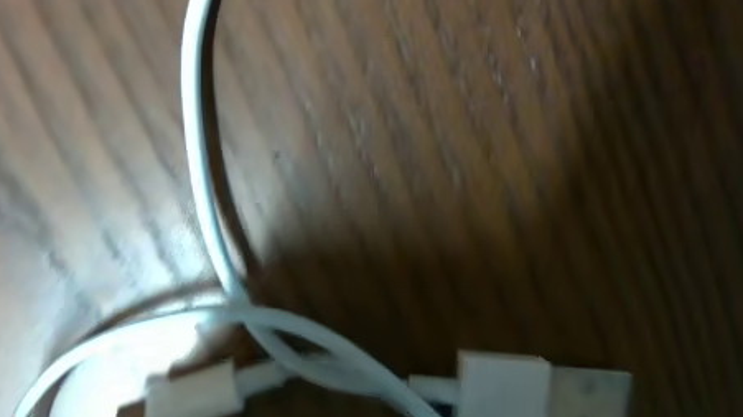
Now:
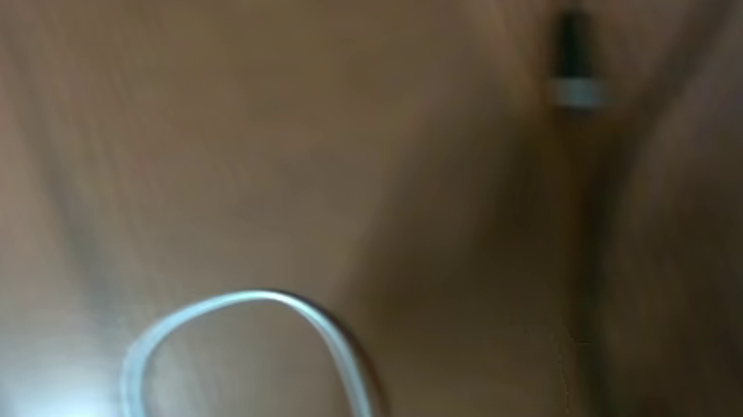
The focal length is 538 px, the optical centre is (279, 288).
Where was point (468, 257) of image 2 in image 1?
out of view
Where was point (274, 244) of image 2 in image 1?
out of view
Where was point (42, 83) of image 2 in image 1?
out of view
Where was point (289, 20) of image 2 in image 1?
out of view
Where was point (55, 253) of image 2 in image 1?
out of view
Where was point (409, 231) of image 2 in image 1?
out of view
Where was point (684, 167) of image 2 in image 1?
out of view
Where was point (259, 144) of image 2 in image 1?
out of view
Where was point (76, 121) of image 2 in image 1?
out of view
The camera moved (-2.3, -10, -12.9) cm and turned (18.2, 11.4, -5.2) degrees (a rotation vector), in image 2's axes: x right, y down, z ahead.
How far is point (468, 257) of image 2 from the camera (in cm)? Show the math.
Match in image 1: out of view, so can't triangulate
Depth ≈ 22.1 cm
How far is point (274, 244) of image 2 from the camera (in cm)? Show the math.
Match in image 1: out of view, so can't triangulate
Depth ≈ 22.0 cm
